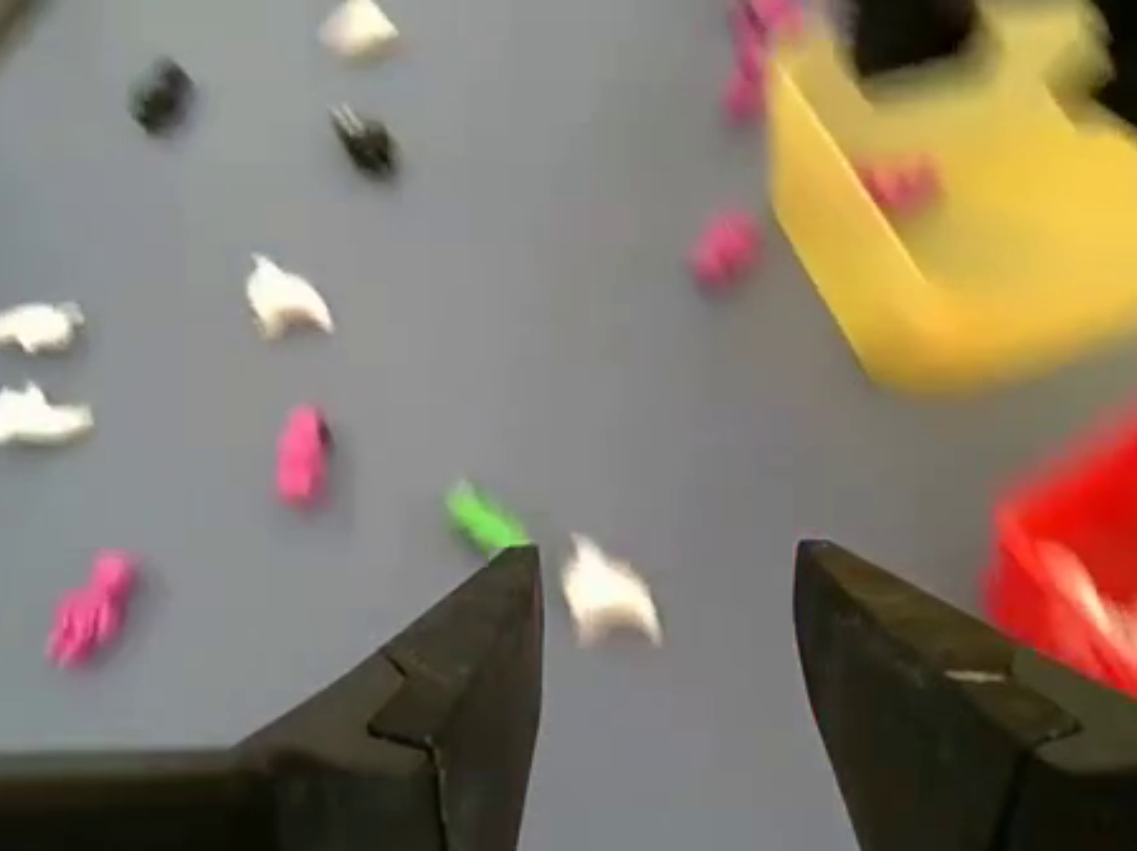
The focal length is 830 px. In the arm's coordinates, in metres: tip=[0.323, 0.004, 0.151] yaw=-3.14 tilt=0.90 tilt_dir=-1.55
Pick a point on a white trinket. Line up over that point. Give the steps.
White trinket: pixel (609, 596)
Spot straight below the gripper: (635, 793)
Error right in the picture ≈ -0.008 m
Error up in the picture ≈ 0.056 m
Picture right, in the arm's axes = (cos(yaw), sin(yaw)) = (cos(-3.14), sin(-3.14)) = (-1.000, -0.002)
Picture up, in the arm's axes = (-sin(yaw), cos(yaw)) = (0.002, -1.000)
Move = error right · picture right + error up · picture up = -0.008 · (-1.000, -0.002) + 0.056 · (0.002, -1.000) = (0.008, -0.056) m
New position = tip + move = (0.323, 0.004) + (0.008, -0.056) = (0.331, -0.052) m
Distance to move = √(0.008² + (-0.056)²) = 0.057 m
Lined up before the move (within 0.02 m)? 0.057 ≥ 0.02, so no
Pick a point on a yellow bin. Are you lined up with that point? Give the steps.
Yellow bin: pixel (1082, 244)
Spot straight below the gripper: (635, 793)
Error right in the picture ≈ 0.180 m
Error up in the picture ≈ 0.201 m
Picture right, in the arm's axes = (cos(yaw), sin(yaw)) = (cos(-3.14), sin(-3.14)) = (-1.000, -0.002)
Picture up, in the arm's axes = (-sin(yaw), cos(yaw)) = (0.002, -1.000)
Move = error right · picture right + error up · picture up = 0.180 · (-1.000, -0.002) + 0.201 · (0.002, -1.000) = (-0.180, -0.201) m
New position = tip + move = (0.323, 0.004) + (-0.180, -0.201) = (0.143, -0.197) m
Distance to move = √((-0.180)² + (-0.201)²) = 0.270 m
Lined up (within 0.02 m)? 0.270 ≥ 0.02, so no
